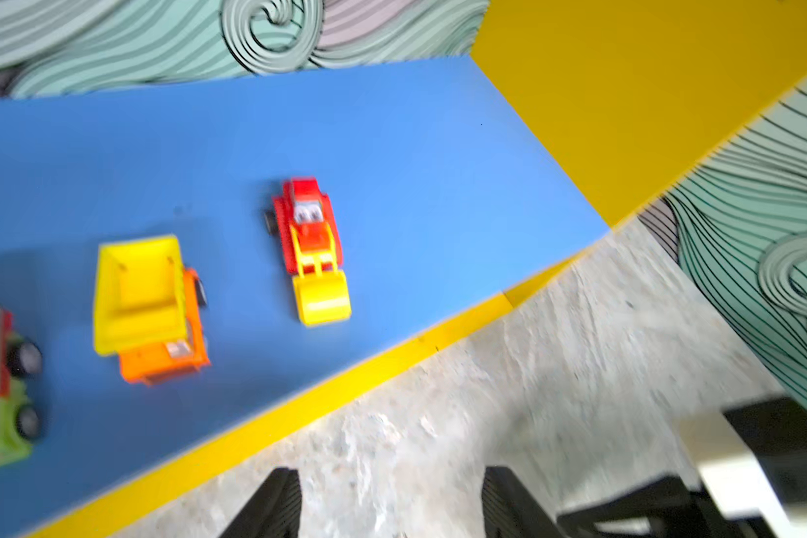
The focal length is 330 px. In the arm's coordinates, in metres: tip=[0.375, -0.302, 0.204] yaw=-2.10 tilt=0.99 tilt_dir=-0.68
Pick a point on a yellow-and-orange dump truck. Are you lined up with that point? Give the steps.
Yellow-and-orange dump truck: at (149, 307)
Going straight down, the gripper lands at: (335, 489)
Offset right in the image ≈ -0.086 m
Offset up in the image ≈ 0.054 m
Image right, in the arm's axes = (cos(yaw), sin(yaw)) = (cos(-2.10), sin(-2.10)) = (-0.505, -0.863)
Image up, in the arm's axes = (-sin(yaw), cos(yaw)) = (0.863, -0.505)
Move = offset right × image right + offset up × image up = -0.086 × (-0.505, -0.863) + 0.054 × (0.863, -0.505) = (0.090, 0.047) m
Goal = tip + move = (0.375, -0.302) + (0.090, 0.047) = (0.465, -0.255) m
Distance to move = √(0.090² + 0.047²) = 0.102 m
Lined up (within 0.02 m)? 0.102 ≥ 0.02, so no
